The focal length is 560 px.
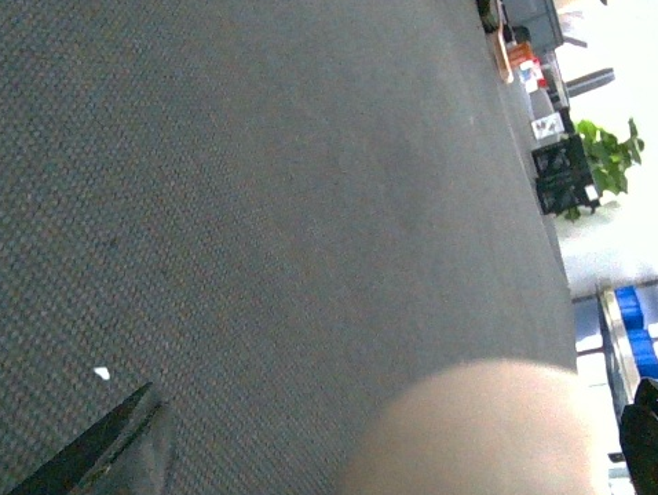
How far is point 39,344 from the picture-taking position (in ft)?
0.367

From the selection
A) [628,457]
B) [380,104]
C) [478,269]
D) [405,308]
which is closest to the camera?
[628,457]

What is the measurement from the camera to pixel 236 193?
0.184m

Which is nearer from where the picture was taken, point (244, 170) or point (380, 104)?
point (244, 170)

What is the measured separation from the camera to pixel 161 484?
0.097 meters

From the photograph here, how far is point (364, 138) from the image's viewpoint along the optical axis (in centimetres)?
31.2

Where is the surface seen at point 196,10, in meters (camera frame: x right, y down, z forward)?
(-0.045, -0.080, 0.192)

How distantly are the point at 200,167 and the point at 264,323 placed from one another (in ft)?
0.173

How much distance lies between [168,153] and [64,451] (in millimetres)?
96

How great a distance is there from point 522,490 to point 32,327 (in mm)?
97

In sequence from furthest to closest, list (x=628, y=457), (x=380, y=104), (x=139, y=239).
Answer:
1. (x=380, y=104)
2. (x=139, y=239)
3. (x=628, y=457)

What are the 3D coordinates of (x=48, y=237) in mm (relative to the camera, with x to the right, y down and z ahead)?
(-59, -2, 120)

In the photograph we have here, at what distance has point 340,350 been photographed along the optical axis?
0.716ft

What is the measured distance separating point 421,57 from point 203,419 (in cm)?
44.6

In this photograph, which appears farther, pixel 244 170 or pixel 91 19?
pixel 244 170

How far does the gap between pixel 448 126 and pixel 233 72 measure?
37.8 cm

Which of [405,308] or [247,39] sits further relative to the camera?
[405,308]

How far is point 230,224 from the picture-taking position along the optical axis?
0.176m

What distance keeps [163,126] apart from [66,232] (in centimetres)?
5.0

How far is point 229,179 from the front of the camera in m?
0.182

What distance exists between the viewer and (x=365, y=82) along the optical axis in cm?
34.1

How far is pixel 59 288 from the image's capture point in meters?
0.119

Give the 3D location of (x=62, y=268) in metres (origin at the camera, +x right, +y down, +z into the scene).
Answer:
(-0.057, 0.005, 0.121)
